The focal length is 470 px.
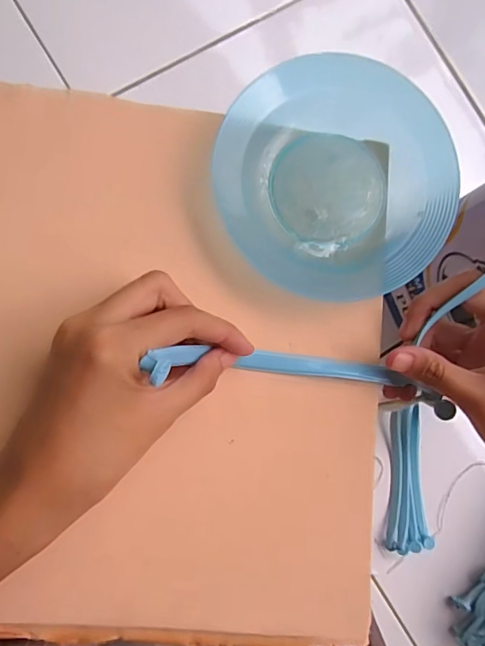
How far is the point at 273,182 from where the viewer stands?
26.5cm

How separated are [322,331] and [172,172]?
12.2 cm

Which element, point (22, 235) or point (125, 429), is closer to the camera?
point (125, 429)

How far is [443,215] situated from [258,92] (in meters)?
0.119

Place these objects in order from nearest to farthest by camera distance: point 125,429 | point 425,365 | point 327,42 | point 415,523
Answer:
1. point 125,429
2. point 425,365
3. point 415,523
4. point 327,42

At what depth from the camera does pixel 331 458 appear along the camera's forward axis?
255mm

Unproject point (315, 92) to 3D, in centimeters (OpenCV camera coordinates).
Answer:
(4.0, -12.5, 25.4)

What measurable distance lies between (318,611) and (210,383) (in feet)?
0.433

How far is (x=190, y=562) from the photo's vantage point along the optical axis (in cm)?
24.7

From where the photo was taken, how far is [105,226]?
262mm

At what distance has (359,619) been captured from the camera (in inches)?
9.64

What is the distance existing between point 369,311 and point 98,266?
15.4 centimetres

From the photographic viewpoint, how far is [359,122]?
10.34 inches

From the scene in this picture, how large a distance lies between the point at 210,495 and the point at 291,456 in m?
0.048

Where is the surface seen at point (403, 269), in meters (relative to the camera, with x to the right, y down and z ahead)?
(0.089, -0.030, 0.258)

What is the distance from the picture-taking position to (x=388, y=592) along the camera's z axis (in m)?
0.495

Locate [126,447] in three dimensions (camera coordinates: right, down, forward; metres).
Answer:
(-0.051, 0.054, 0.203)

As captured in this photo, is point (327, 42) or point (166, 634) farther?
point (327, 42)

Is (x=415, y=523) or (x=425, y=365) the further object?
(x=415, y=523)

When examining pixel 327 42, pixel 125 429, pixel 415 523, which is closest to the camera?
pixel 125 429

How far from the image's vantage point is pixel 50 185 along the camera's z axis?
0.258 metres

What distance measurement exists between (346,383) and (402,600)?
36.7 cm

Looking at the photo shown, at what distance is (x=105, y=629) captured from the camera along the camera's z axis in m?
0.241
